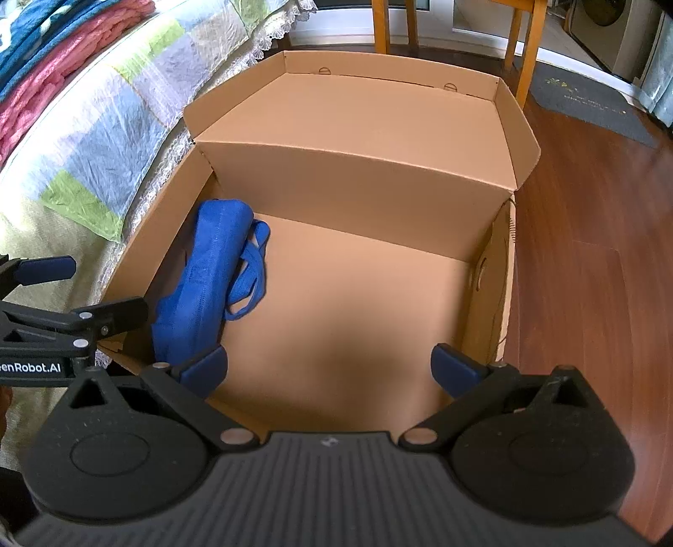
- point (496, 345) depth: 5 in
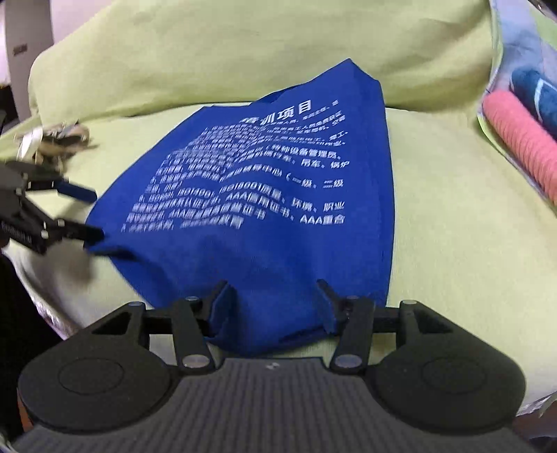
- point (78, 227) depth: 7 in
